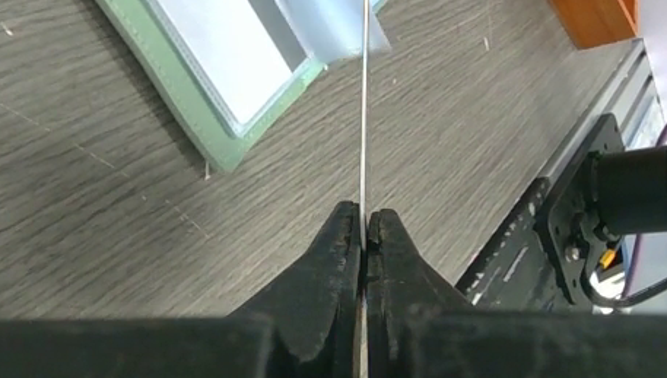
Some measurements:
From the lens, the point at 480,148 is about 359 mm away.
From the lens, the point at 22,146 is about 168 mm away.
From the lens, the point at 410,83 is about 312 mm away.
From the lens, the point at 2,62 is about 166 mm away.
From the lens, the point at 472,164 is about 349 mm away.
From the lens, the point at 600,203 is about 447 mm away.
